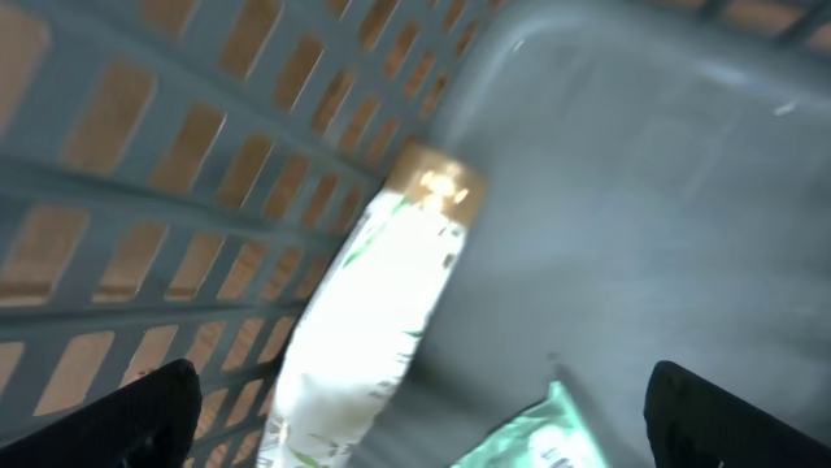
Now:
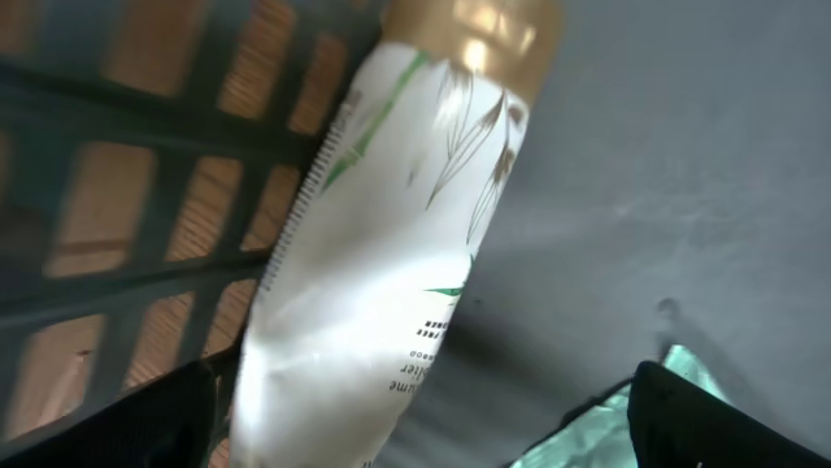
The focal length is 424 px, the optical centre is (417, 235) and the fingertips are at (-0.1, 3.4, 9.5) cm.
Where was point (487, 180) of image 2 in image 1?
[439, 268]
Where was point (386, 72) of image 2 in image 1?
[385, 205]
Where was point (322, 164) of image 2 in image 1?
[343, 253]
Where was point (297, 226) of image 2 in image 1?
[326, 284]
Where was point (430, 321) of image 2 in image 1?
[400, 352]
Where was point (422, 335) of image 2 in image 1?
[396, 361]
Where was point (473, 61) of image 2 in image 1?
[432, 205]
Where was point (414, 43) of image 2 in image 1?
[402, 192]
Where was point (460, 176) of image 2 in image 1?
[422, 265]
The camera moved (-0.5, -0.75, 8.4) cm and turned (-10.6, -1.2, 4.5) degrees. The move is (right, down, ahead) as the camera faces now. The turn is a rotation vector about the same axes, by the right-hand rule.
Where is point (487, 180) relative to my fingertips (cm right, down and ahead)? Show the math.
Same point in image 1: (439, 268)
Lens distortion: small
Without the rotation = (439, 268) rotated by (10.6, 1.2, -4.5) degrees = (447, 187)
Shift in x = 447 − 487 = -40 px
Pixels from centre = 447 − 417 = 30 px
Depth = (focal length × move right − pixels from centre × move ahead) ÷ shift = (424 × (-0.5) − 30 × 8.4) ÷ (-40) = (-212 − 252) ÷ (-40) = -464 ÷ (-40) = 11.6 cm
Right of the camera = (x − centre x) × depth ÷ focal length = (487 − 417) × 11.6 ÷ 424 = 1.9 cm
Down from the camera = (y − centre y) × depth ÷ focal length = (180 − 235) × 11.6 ÷ 424 = -1.5 cm
From the fingertips = (right, down, depth) − fingertips = (1.9, -1.5, 11.6) − (-0.1, 3.4, 9.5) = (2.0, -4.9, 2.1) cm
If I closed now, would that point be between the fingertips? no
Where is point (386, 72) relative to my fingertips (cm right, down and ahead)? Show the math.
Same point in image 1: (385, 205)
Lens distortion: small
Without the rotation = (385, 205) rotated by (10.6, 1.2, -4.5) degrees = (388, 127)
Shift in y = 127 − 72 = 55 px
Pixels from centre = 127 − 235 = -108 px
Depth = (focal length × move down − pixels from centre × move ahead) ÷ shift = (424 × (-0.75) − (-108) × 8.4) ÷ 55 = (-318 − (-907.2)) ÷ 55 = 589.2 ÷ 55 = 10.7 cm
Right of the camera = (x − centre x) × depth ÷ focal length = (386 − 417) × 10.7 ÷ 424 = -0.8 cm
Down from the camera = (y − centre y) × depth ÷ focal length = (72 − 235) × 10.7 ÷ 424 = -4.1 cm
From the fingertips = (right, down, depth) − fingertips = (-0.8, -4.1, 10.7) − (-0.1, 3.4, 9.5) = (-0.7, -7.5, 1.2) cm
If I closed now, would that point be between the fingertips? no
